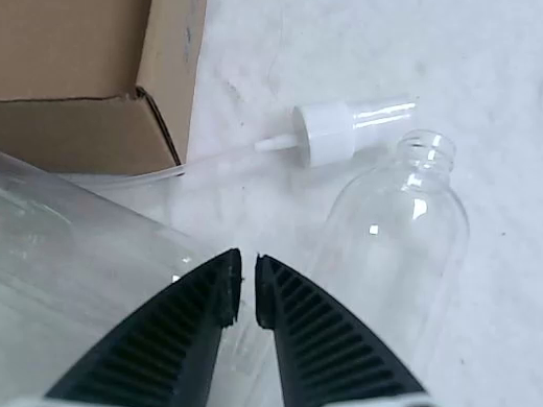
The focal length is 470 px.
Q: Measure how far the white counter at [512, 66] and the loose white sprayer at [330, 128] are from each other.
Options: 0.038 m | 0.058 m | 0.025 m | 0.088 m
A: 0.088 m
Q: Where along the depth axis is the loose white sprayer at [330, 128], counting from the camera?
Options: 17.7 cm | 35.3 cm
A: 17.7 cm
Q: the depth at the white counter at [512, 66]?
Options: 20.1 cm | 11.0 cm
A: 20.1 cm
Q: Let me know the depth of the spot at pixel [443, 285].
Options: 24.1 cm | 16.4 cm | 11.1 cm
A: 16.4 cm
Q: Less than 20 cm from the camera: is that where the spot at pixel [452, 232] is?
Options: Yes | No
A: Yes
